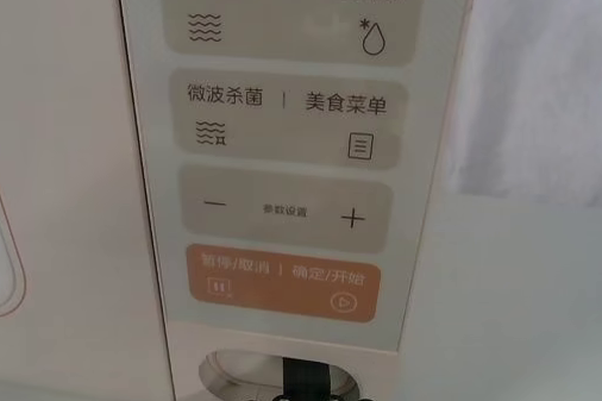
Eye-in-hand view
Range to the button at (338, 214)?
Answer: I'd say 12.7 centimeters.
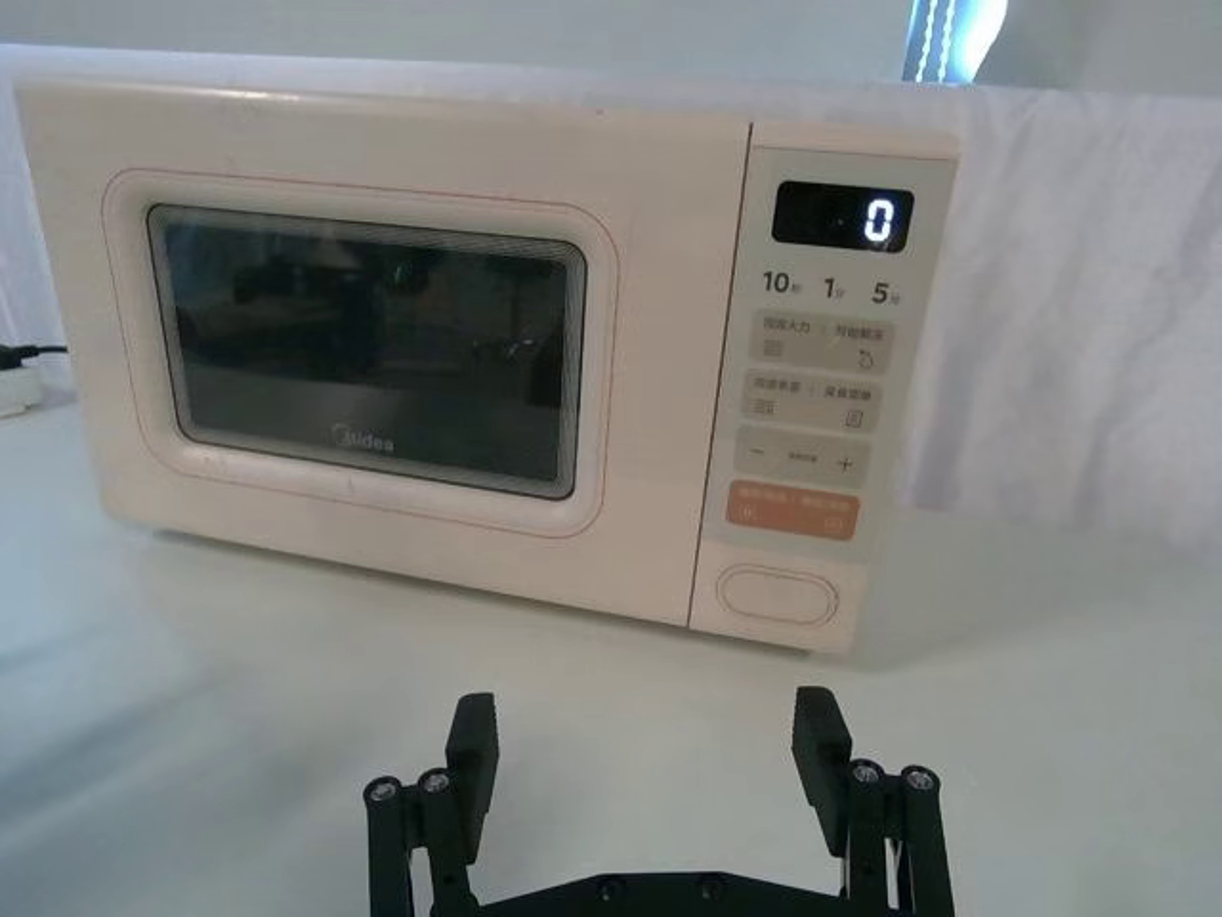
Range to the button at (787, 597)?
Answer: I'd say 36.3 centimeters.
